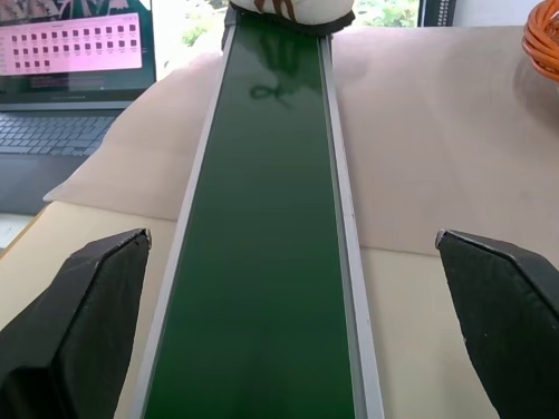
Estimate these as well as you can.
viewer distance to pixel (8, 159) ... 58.3 cm.
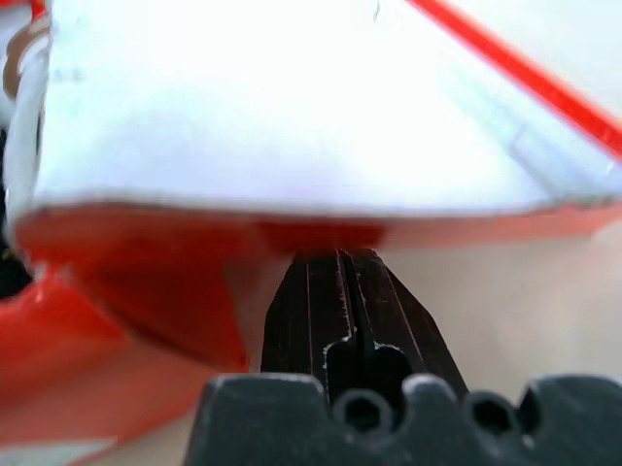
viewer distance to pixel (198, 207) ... 7.4 cm.
